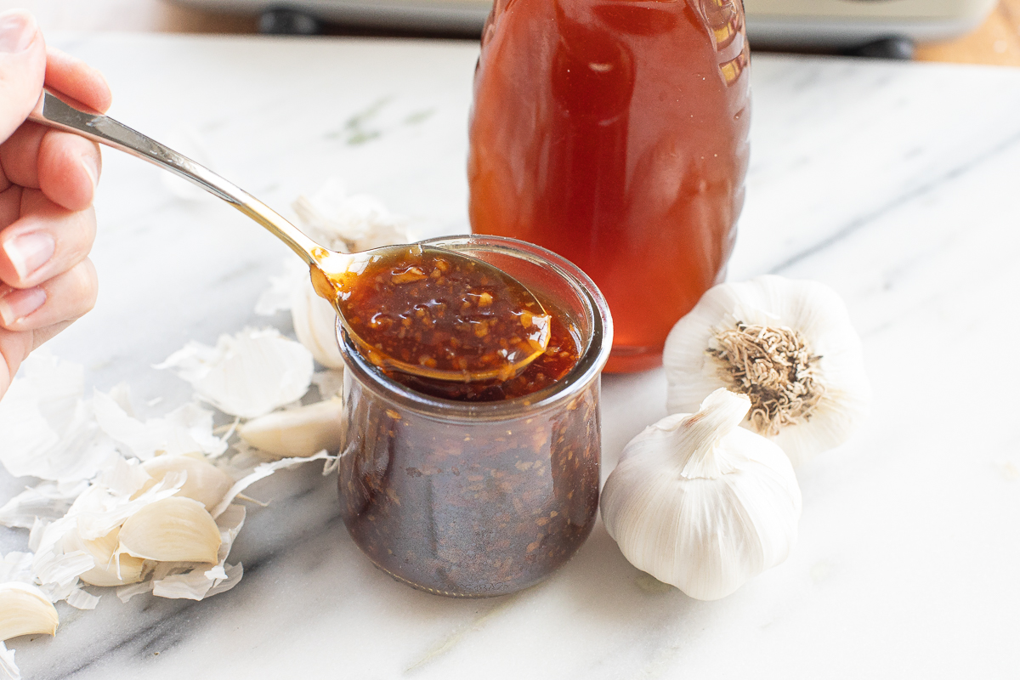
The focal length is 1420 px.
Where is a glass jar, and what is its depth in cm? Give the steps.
Location: (478, 454)
Endpoints: (405, 582), (582, 274)
Apparent span = √((582 − 405)² + (582 − 274)²) = 355 px
Actual span ≈ 9.4 cm
Distance from the camera = focal length × actual span ÷ apparent span = 1420 × 9.4 ÷ 355 = 37.6 cm
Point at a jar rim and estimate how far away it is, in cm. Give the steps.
Location: (516, 404)
Endpoints: (371, 389), (608, 306)
Apparent span = √((608 − 371)² + (389 − 306)²) = 251 px
Actual span ≈ 6.5 cm
Distance from the camera = focal length × actual span ÷ apparent span = 1420 × 6.5 ÷ 251 = 36.8 cm
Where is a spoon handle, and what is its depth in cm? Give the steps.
Location: (172, 163)
Endpoints: (39, 98), (322, 249)
Apparent span = √((322 − 39)² + (249 − 98)²) = 321 px
Actual span ≈ 8.7 cm
Distance from the camera = focal length × actual span ÷ apparent span = 1420 × 8.7 ÷ 321 = 38.5 cm
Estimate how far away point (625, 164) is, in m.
0.409
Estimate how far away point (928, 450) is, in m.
0.439
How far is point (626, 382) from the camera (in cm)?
46.6
